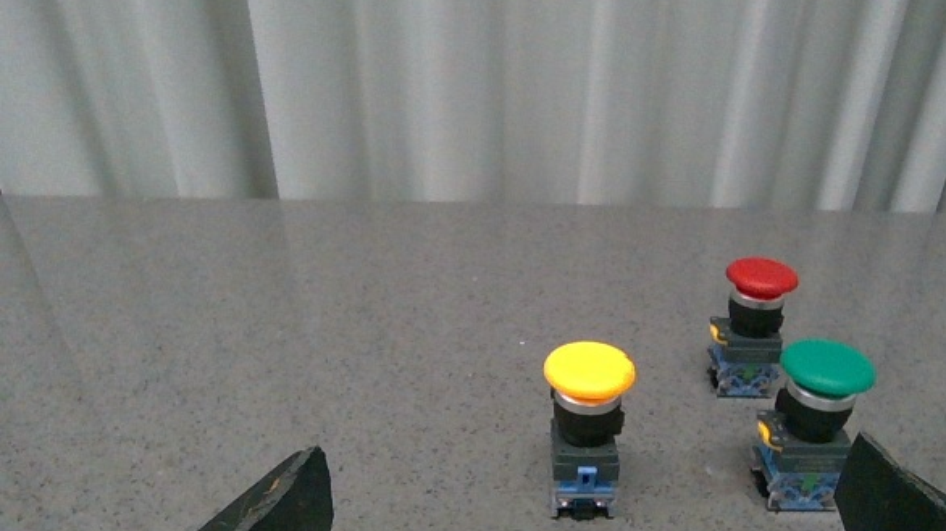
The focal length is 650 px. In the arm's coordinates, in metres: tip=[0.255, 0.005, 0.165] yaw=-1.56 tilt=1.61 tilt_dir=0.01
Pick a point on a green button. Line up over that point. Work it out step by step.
Green button: pixel (827, 367)
Where the gripper would land: below the picture
Error right in the picture ~ 0.120 m
Error up in the picture ~ 0.147 m
Picture right, in the arm's axes = (cos(yaw), sin(yaw)) = (cos(-1.56), sin(-1.56)) = (0.011, -1.000)
Picture up, in the arm's axes = (-sin(yaw), cos(yaw)) = (1.000, 0.011)
Move = error right * picture right + error up * picture up = 0.120 * (0.011, -1.000) + 0.147 * (1.000, 0.011) = (0.148, -0.118) m
Target = tip + move = (0.255, 0.005) + (0.148, -0.118) = (0.403, -0.113) m
Length of the move = sqrt(0.148**2 + (-0.118)**2) = 0.189 m
Lined up to begin with (within 0.02 m)? 0.189 >= 0.02, so no
